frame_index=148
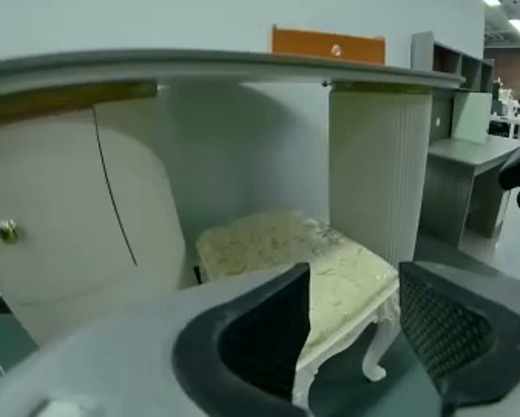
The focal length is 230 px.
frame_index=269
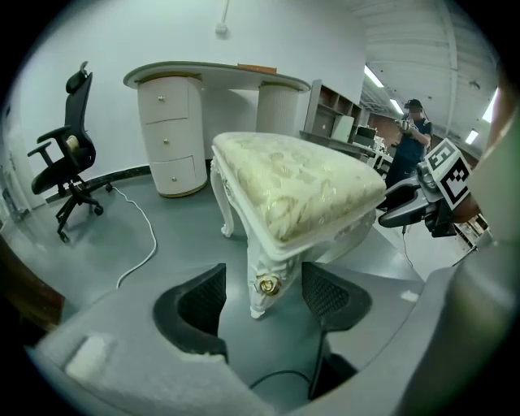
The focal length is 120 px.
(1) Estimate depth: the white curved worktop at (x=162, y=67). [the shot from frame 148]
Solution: 8.8 inches
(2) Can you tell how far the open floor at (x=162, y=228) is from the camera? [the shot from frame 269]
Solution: 21.4 inches
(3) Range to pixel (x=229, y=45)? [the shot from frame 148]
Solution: 26.8 inches
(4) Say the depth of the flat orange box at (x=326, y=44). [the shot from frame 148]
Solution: 14.4 inches
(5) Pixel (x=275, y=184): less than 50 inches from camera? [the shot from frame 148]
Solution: yes
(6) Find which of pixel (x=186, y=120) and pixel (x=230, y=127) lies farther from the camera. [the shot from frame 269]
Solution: pixel (x=230, y=127)
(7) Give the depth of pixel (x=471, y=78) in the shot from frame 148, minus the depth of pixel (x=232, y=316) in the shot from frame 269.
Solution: 23.9 inches
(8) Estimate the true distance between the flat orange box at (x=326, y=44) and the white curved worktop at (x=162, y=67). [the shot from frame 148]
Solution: 12.4 inches
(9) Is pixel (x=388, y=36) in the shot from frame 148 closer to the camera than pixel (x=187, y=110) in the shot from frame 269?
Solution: no
